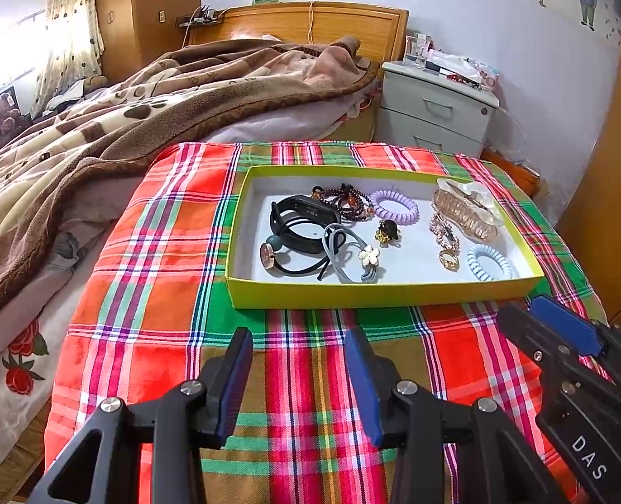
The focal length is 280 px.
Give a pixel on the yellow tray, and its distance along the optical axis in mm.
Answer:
(385, 296), 186 mm

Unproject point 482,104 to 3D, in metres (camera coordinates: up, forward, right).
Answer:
(0.463, 0.658, 0.541)

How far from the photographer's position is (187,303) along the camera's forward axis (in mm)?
190

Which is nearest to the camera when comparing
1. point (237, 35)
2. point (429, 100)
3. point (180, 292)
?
point (180, 292)

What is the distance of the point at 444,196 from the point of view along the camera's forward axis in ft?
0.887

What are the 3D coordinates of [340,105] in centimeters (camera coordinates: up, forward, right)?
(40.5, 69.4, 8.7)

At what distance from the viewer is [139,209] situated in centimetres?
25.8

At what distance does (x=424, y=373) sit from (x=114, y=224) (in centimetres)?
48.2

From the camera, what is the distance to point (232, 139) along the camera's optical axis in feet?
1.593

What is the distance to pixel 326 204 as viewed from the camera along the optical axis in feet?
0.814

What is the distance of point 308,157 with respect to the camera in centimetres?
34.8

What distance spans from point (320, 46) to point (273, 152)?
87.0cm

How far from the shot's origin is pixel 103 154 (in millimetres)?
377

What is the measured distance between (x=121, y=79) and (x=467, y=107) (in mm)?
2149

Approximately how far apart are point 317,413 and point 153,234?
0.695 feet

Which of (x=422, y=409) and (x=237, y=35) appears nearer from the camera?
(x=422, y=409)

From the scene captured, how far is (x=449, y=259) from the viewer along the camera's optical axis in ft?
0.782

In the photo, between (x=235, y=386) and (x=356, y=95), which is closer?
(x=235, y=386)
